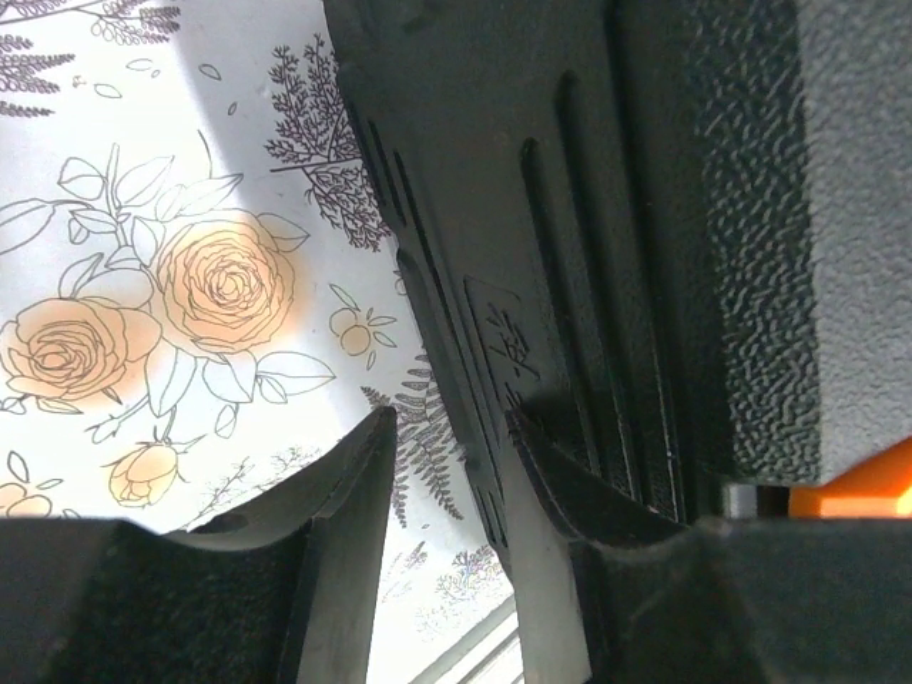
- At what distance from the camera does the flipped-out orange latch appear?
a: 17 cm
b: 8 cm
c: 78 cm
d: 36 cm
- b
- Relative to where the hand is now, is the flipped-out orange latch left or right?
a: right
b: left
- a
